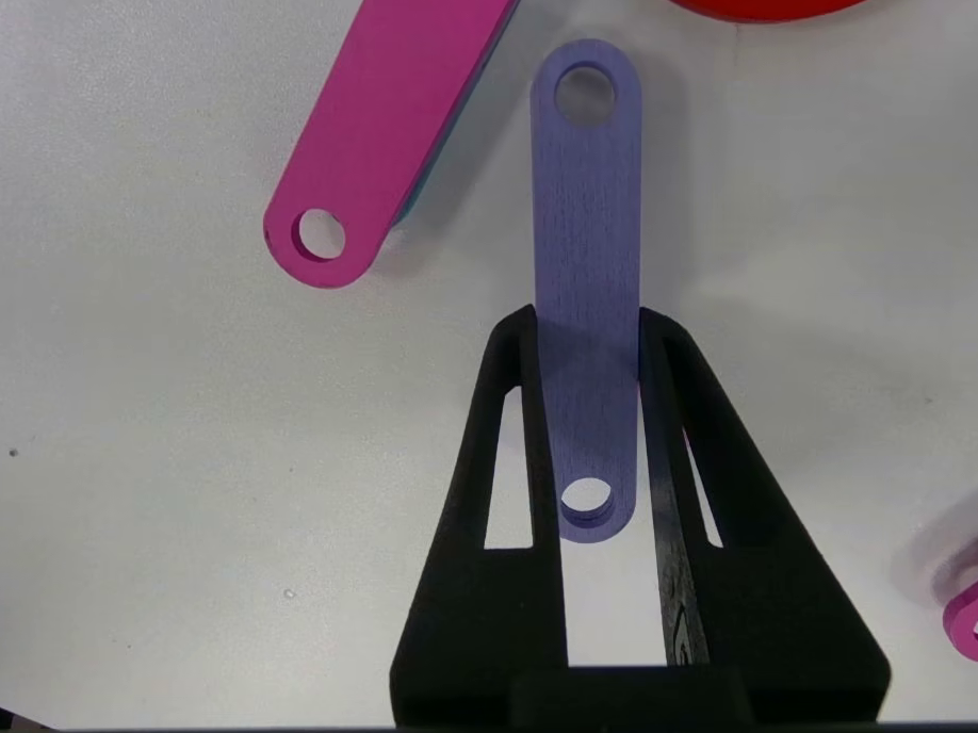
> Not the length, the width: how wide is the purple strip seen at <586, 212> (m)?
0.017 meters
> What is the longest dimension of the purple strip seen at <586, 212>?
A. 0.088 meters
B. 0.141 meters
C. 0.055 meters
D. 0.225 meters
A.
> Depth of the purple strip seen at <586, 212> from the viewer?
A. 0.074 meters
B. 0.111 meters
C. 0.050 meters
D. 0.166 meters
B.
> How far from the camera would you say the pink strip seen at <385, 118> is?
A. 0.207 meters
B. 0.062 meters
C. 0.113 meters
C.
